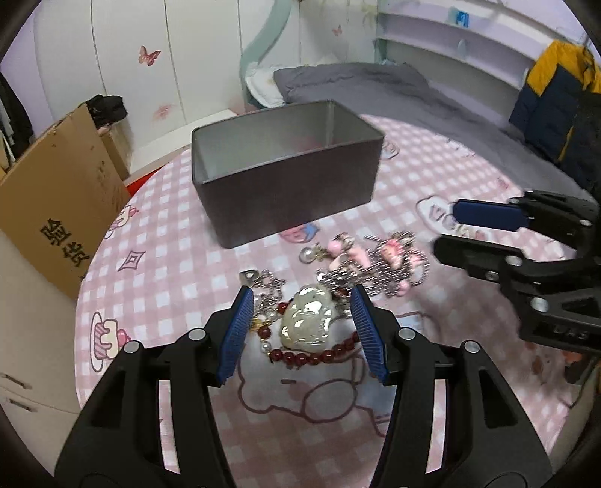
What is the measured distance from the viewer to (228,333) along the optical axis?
0.267 ft

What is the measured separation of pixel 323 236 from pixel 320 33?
161.8 centimetres

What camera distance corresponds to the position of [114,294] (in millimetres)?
147

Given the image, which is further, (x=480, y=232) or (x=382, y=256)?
(x=480, y=232)

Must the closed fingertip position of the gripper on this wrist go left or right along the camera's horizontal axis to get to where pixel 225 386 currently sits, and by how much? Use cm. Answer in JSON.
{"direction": "left", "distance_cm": 4.6}

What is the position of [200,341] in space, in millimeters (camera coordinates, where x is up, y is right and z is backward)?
(-39, -37, -71)

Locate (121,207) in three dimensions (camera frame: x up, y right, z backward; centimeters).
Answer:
(8.6, -66.1, -65.9)

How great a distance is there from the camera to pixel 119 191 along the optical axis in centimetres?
68.1

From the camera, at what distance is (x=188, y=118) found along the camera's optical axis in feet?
3.649

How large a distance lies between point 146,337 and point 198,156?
0.487 feet

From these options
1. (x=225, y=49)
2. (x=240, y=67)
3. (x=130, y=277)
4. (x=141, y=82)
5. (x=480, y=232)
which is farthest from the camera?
(x=240, y=67)

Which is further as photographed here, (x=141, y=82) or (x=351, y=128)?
(x=141, y=82)

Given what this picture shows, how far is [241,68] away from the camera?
1.070 meters

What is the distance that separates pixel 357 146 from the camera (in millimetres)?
154

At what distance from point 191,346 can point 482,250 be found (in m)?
0.136

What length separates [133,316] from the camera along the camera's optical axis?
13.7 cm

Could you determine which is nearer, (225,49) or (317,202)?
(317,202)

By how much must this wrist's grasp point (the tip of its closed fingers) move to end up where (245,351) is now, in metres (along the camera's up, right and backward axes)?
(-0.040, -0.035, 0.003)

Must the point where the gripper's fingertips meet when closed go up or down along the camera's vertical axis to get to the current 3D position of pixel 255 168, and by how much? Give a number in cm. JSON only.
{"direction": "up", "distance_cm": 7.3}

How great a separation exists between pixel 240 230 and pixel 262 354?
9.0 cm

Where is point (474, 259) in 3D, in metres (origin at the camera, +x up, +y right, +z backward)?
(-0.014, 0.087, -0.093)

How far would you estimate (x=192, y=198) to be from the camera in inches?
8.62

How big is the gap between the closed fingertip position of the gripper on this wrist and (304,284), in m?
0.028

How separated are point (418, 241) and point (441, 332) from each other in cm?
7.9

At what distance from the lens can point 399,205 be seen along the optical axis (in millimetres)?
204

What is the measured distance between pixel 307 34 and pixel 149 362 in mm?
1671

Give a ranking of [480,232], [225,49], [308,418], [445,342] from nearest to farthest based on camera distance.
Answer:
1. [308,418]
2. [445,342]
3. [480,232]
4. [225,49]
